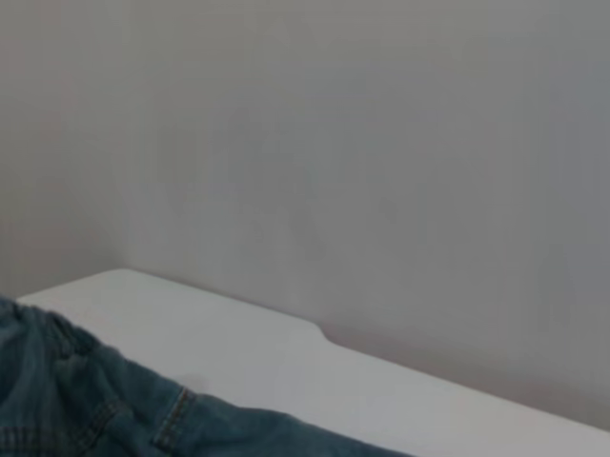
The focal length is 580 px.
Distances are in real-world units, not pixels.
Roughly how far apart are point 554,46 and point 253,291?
0.356 meters

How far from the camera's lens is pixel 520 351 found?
39.5 cm

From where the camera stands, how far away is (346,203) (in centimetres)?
46.5

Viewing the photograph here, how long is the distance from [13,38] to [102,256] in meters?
0.310

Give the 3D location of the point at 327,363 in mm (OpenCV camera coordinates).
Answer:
(12, 103, 447)

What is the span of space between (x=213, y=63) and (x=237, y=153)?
83 millimetres

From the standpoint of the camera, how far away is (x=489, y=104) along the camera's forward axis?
14.38 inches

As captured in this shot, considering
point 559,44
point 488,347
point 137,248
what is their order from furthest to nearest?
1. point 137,248
2. point 488,347
3. point 559,44

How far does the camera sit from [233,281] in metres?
0.594

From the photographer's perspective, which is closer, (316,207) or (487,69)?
(487,69)

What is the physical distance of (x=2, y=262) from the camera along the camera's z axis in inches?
39.41

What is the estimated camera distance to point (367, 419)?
1.218 ft

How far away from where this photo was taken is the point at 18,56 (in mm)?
769

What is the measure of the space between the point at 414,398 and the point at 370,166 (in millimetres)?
171

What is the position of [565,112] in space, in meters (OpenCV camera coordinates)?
(0.147, -0.068, 0.337)

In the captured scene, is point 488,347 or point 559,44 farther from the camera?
point 488,347

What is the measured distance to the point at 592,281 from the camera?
0.352 metres

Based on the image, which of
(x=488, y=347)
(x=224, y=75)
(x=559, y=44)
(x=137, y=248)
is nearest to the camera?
(x=559, y=44)

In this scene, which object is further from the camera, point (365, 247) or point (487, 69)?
point (365, 247)

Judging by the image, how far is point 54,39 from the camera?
27.52 inches

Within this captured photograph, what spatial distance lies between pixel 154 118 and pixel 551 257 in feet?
1.373

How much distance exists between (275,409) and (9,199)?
0.705 meters

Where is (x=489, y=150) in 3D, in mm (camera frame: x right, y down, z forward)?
(114, -51, 373)
